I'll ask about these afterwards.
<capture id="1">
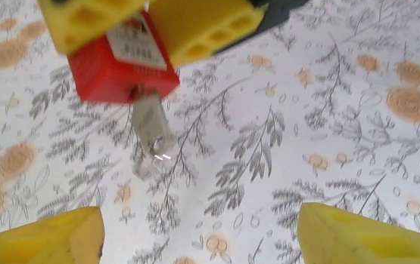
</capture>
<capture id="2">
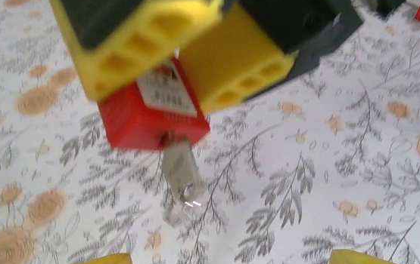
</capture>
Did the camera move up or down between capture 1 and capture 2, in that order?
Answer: up
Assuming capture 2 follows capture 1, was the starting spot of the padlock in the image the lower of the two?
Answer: no
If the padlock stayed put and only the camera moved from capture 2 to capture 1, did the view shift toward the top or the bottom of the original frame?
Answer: the bottom
